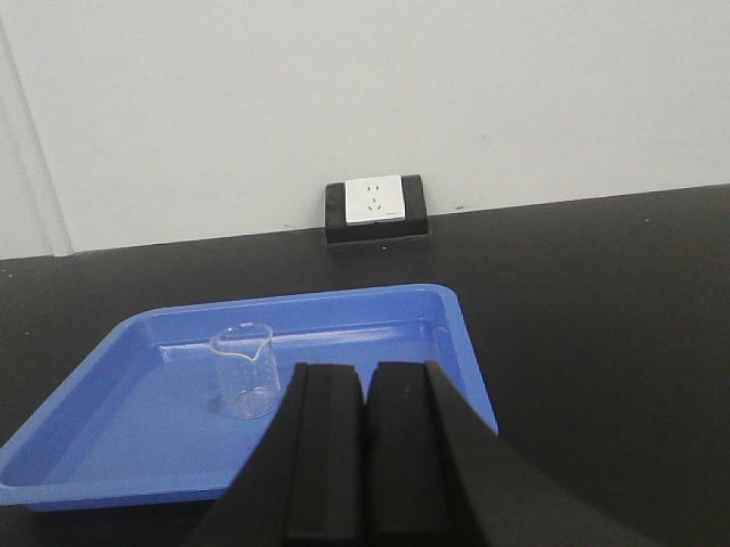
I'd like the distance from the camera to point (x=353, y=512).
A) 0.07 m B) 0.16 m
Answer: A
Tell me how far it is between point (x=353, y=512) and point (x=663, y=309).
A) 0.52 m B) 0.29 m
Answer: A
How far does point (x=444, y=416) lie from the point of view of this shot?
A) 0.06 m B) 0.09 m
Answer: B
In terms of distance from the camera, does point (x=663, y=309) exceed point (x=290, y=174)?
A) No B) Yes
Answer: A
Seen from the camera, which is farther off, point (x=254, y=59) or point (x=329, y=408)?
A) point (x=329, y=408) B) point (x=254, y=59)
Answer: B
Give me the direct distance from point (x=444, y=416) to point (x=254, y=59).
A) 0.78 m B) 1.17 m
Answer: A
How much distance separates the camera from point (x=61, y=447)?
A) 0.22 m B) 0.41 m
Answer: B
